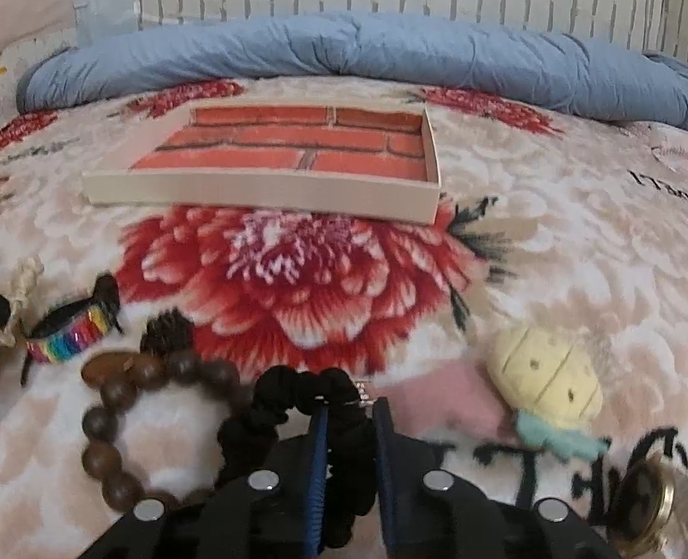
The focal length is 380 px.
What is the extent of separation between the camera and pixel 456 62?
0.662 m

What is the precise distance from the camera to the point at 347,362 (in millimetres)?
187

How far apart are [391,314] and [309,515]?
0.514 feet

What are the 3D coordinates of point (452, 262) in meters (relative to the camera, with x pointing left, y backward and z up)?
(-0.075, -0.253, 0.013)

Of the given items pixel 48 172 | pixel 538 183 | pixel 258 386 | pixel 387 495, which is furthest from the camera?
pixel 48 172

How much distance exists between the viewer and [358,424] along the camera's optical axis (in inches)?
4.21

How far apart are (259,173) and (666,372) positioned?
318 mm

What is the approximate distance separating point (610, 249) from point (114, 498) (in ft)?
1.242

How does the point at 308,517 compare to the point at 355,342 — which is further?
the point at 355,342

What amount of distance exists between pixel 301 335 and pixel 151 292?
0.345 ft

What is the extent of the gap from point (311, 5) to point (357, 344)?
1.176m

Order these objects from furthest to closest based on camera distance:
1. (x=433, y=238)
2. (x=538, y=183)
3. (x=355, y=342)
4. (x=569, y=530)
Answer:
(x=538, y=183) > (x=433, y=238) > (x=355, y=342) > (x=569, y=530)

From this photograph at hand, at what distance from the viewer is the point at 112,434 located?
0.138 metres

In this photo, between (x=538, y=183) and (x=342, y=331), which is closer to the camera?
(x=342, y=331)

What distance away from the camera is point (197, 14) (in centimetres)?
96.3

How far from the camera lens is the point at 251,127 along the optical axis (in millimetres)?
449

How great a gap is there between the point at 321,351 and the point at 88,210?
0.919 ft

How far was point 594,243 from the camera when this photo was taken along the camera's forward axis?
0.894 feet

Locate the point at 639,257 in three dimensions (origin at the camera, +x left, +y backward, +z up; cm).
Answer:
(-26.5, -26.2, 2.6)

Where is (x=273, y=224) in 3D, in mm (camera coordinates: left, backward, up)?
(52, -275, 41)

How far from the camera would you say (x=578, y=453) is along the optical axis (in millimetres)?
116

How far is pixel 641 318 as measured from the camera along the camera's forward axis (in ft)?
0.675

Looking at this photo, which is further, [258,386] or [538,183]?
[538,183]
